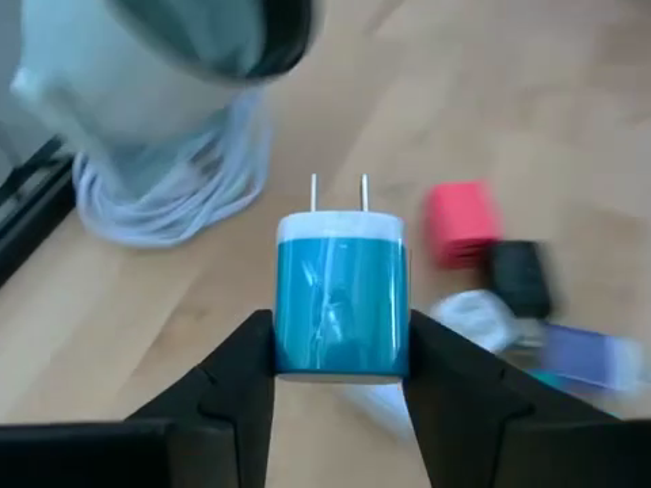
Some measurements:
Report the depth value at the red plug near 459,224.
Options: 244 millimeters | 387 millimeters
244 millimeters
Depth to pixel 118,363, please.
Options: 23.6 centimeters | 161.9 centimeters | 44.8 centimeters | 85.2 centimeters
23.6 centimeters
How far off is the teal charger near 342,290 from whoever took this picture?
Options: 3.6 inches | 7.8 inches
3.6 inches
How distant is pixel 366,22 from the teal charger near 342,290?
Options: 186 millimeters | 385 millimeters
385 millimeters
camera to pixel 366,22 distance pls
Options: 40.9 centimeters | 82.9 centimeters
40.9 centimeters
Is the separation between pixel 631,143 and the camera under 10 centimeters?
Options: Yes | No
No
